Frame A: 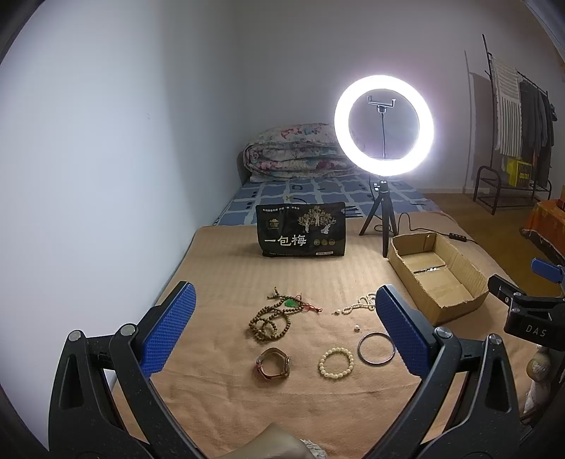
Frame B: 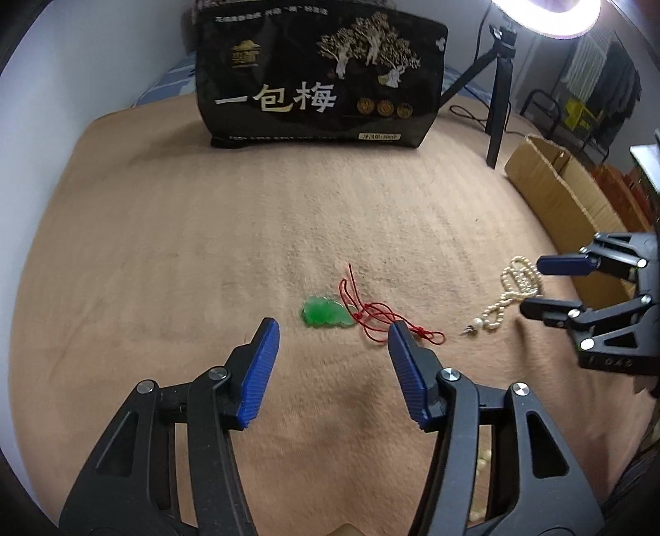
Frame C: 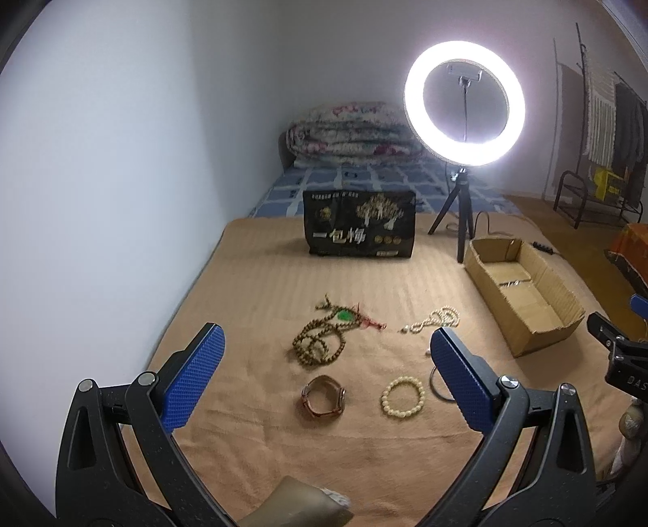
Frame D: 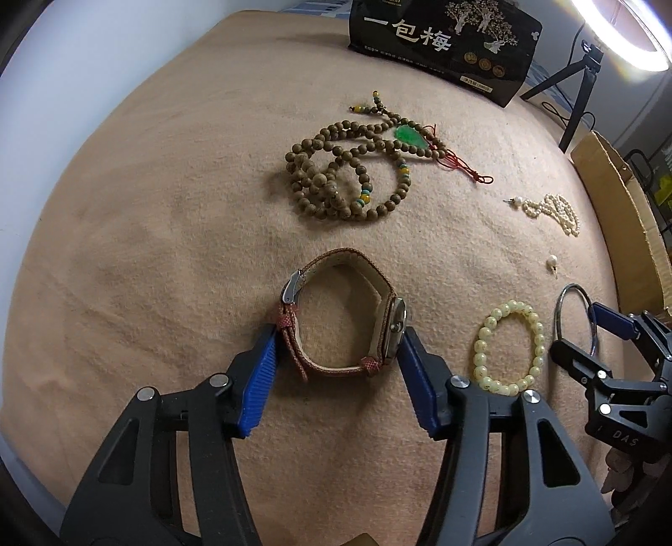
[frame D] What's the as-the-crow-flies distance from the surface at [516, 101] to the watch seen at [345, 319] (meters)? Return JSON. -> {"answer_m": 0.427}
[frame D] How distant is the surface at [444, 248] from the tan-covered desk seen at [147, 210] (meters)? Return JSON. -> {"answer_m": 0.195}
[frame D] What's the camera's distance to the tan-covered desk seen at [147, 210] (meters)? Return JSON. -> {"answer_m": 0.138}
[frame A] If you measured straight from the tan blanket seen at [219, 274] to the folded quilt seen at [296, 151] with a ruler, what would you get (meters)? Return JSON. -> {"answer_m": 0.935}
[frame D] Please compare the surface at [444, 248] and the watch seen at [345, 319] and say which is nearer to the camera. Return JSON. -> {"answer": "watch seen at [345, 319]"}
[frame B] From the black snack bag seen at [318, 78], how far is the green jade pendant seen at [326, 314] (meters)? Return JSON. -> {"answer_m": 0.200}
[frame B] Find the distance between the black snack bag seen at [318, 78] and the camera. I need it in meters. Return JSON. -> {"answer_m": 0.188}
